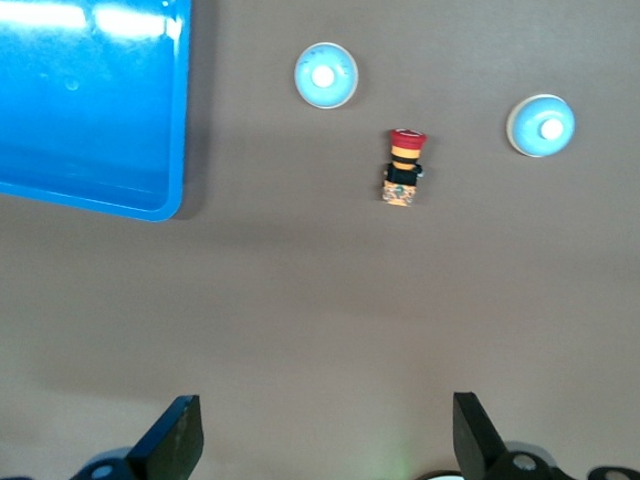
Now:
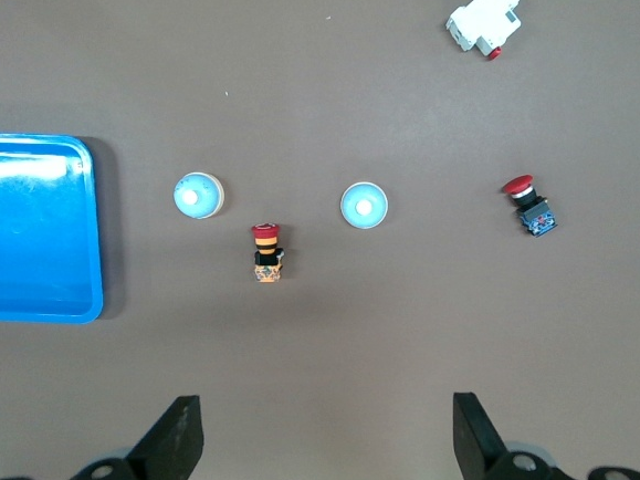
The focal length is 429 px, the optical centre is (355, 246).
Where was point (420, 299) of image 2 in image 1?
[571, 252]
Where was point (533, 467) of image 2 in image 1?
on the gripper
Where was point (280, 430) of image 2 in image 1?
[366, 373]
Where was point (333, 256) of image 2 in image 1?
[480, 184]
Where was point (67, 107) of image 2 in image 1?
out of view
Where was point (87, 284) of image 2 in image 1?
[161, 172]
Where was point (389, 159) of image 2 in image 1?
[588, 69]
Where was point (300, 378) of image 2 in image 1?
[403, 321]
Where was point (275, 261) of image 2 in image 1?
[413, 181]
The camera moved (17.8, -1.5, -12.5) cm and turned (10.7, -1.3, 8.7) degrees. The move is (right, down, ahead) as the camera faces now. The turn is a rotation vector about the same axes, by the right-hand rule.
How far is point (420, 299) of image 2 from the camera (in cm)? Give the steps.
Match in image 1: (571, 252)
Lens distortion: small
With the camera's turn undone = (571, 252) rotated by (-10.7, 1.3, -8.7) degrees = (591, 299)
Shift in x = 591 − 420 = 171 px
Pixels from centre = 591 − 355 = 236 px
Depth = (focal length × move right − pixels from centre × move ahead) / shift = (429 × 17.8 − 236 × (-12.5)) / 171 = (7636.2 − (-2950)) / 171 = 10586.2 / 171 = 61.9 cm
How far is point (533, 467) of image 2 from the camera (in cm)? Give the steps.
Match in image 1: it moves with the camera, so can't triangulate
Depth by eye ≈ 10.1 cm
